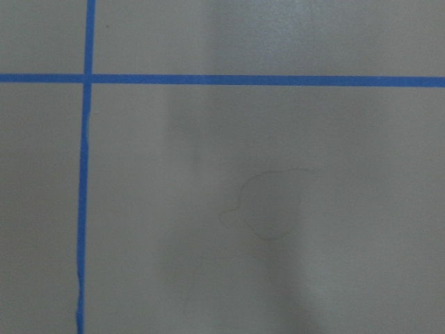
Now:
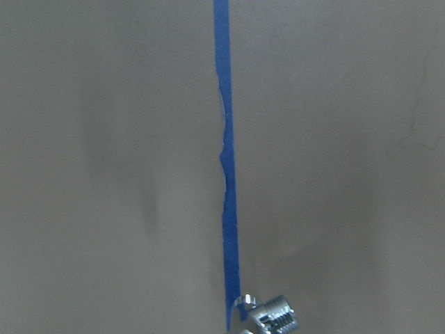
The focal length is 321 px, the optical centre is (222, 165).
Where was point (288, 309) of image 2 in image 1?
out of view
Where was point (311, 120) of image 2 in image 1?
[124, 298]
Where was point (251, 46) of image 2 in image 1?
[96, 250]
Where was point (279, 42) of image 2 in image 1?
[111, 250]
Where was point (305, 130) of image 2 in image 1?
[120, 303]
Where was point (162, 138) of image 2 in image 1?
[43, 293]
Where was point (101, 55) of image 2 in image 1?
[17, 239]
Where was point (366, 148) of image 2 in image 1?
[151, 320]
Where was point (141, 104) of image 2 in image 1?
[35, 271]
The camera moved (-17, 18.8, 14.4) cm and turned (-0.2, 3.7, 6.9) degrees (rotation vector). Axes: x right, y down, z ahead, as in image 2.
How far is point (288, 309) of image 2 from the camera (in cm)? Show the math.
Same point in image 1: out of view, so can't triangulate
Depth ~ 16.9 cm
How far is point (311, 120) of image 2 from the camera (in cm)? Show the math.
Same point in image 1: (124, 298)
Lens distortion: small
With the camera's turn undone = (124, 298) rotated by (0.2, -3.7, -6.9) degrees = (118, 312)
Disparity in x = 118 - 311 = -193 px
Pixels from centre = 118 - 222 = -104 px
Depth = (focal length * move right - pixels from centre * move ahead) / disparity = (321 * (-17) - (-104) * 14.4) / (-193) = (-5457 - (-1497.6)) / (-193) = -3959.4 / (-193) = 20.5 cm
